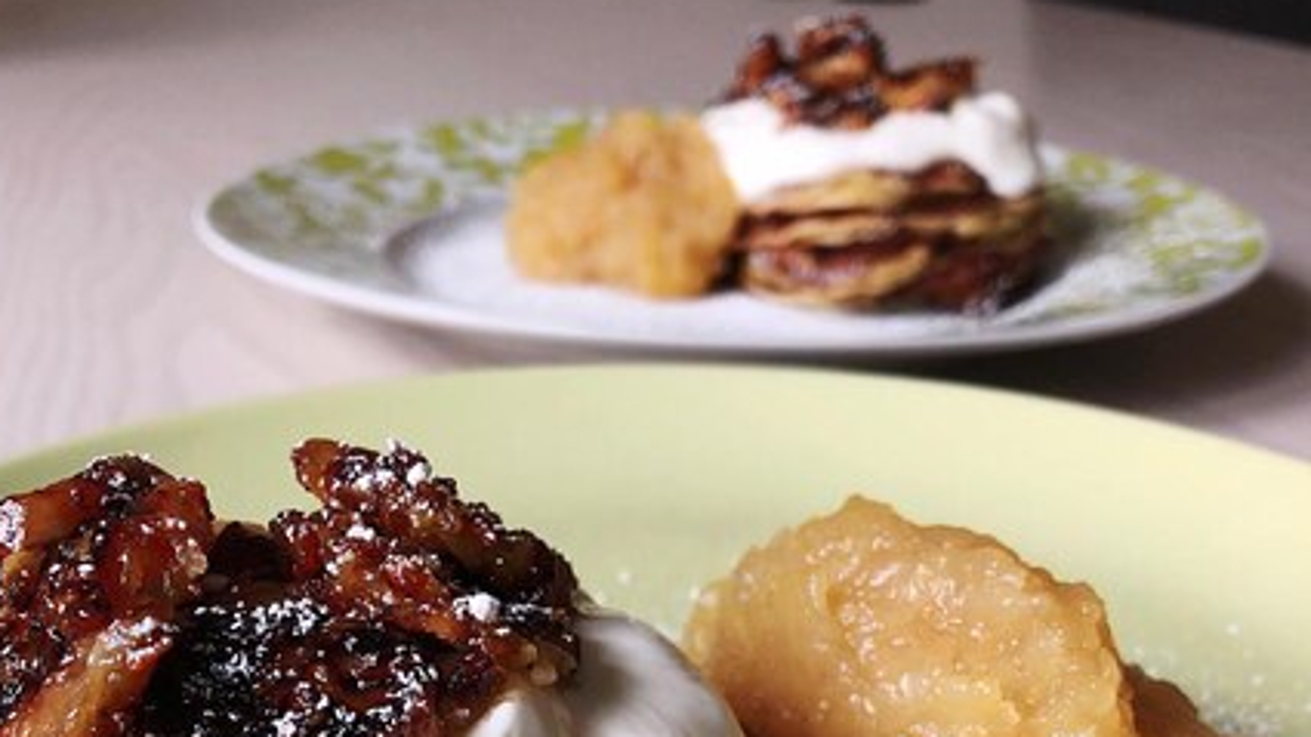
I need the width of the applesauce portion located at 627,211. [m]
roughly 0.057 meters
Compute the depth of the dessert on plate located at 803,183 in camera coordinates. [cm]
That's 82.1 centimeters.
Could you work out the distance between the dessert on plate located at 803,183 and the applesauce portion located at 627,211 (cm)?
That's roughly 4.3 centimeters.
